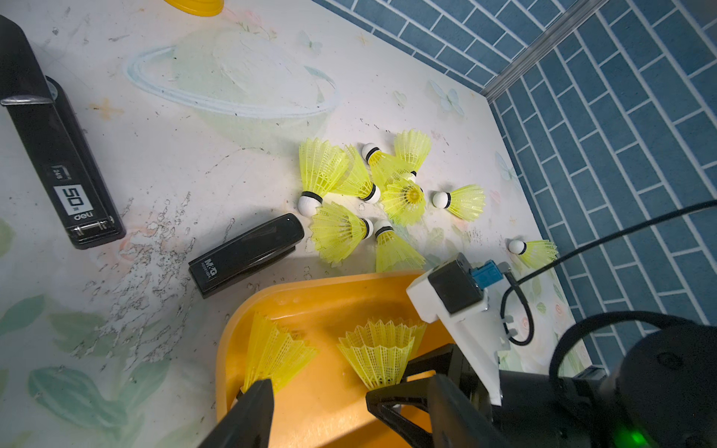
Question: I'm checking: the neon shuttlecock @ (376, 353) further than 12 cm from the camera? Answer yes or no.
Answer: yes

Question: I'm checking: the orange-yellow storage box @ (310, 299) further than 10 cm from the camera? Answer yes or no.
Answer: yes

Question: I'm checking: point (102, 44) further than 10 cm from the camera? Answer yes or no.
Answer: yes

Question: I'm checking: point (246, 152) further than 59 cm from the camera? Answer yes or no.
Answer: no

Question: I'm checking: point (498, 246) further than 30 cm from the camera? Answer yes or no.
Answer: yes

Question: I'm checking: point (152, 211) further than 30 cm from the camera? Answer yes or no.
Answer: no

